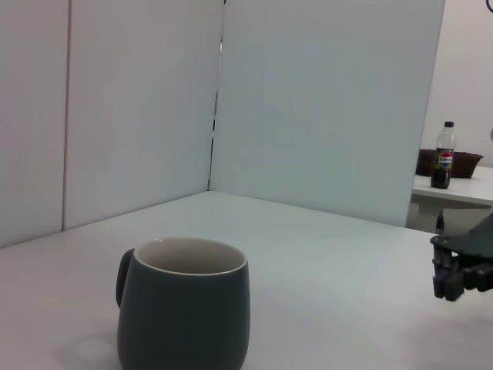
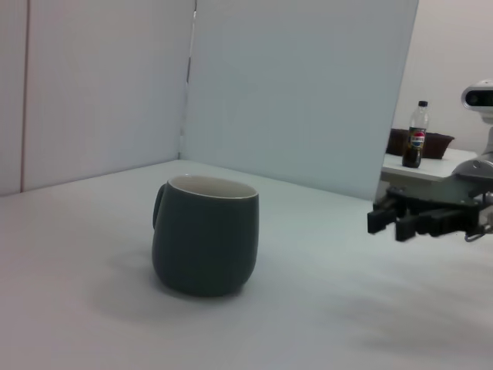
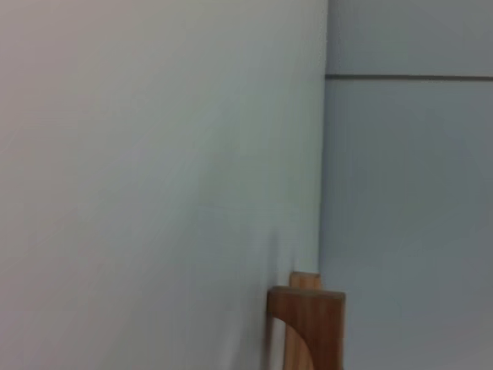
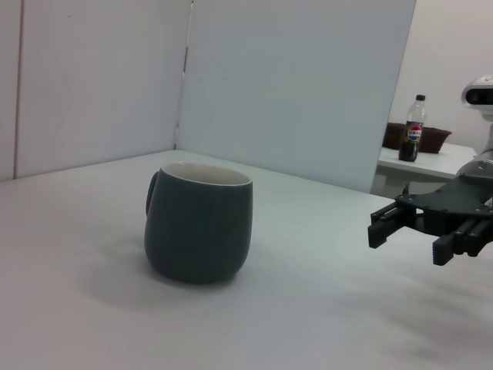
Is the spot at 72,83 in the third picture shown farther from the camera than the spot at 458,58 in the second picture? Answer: no
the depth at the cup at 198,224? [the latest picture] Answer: ~377 mm
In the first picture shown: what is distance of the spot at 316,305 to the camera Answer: ~473 mm
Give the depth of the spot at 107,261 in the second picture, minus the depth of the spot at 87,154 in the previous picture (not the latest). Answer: 377 mm
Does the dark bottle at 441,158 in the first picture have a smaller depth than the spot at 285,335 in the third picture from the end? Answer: no
